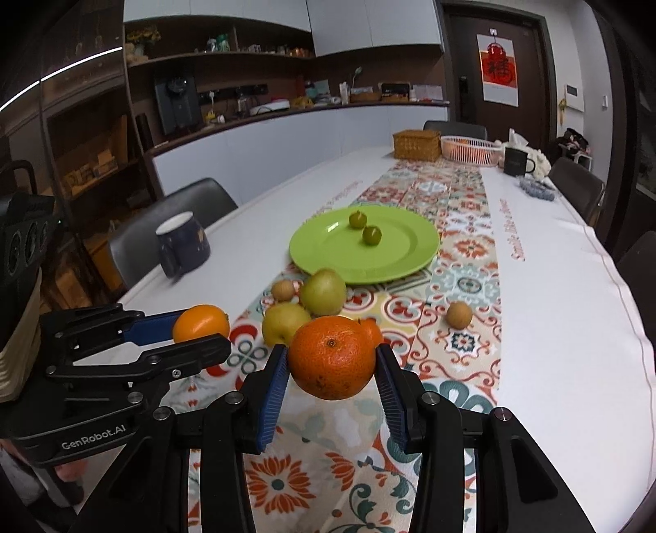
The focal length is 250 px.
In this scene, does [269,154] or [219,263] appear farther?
[269,154]

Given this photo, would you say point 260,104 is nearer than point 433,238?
No

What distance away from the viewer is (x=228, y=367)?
236mm

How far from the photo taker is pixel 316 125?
1566mm

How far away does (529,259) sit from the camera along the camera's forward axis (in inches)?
11.89

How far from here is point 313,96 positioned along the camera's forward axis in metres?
1.93

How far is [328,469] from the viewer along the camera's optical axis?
5.92 inches

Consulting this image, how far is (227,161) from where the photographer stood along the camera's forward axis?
1052 millimetres

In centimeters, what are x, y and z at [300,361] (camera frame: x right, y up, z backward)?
(-1.4, -3.4, -10.6)

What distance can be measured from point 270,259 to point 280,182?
3.915 ft

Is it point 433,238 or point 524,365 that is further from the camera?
point 433,238

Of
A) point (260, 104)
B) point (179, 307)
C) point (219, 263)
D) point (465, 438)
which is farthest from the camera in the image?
point (260, 104)

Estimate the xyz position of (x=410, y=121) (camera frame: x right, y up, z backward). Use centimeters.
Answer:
(59.1, 121.1, -156.8)

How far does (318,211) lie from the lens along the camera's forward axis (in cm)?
51.0

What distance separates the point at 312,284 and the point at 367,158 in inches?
31.19

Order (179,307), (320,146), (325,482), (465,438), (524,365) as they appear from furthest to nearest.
(320,146) > (179,307) > (524,365) > (325,482) > (465,438)

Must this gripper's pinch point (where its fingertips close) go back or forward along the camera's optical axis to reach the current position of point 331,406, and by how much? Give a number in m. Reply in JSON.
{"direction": "forward", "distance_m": 0.064}

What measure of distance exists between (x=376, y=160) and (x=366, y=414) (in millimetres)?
866

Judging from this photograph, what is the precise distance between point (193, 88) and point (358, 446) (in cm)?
172.3

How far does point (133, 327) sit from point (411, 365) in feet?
0.73

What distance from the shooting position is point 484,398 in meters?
0.17

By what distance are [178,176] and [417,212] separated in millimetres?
955

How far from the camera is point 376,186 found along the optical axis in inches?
23.45

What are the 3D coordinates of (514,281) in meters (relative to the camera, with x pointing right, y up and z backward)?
(0.243, 0.002, -0.273)

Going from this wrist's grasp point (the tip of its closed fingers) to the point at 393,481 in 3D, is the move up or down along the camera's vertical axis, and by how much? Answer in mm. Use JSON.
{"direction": "down", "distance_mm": 106}

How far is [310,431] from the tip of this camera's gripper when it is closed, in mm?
97

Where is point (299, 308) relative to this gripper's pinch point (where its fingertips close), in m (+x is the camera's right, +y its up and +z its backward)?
(-0.031, 0.012, -0.103)
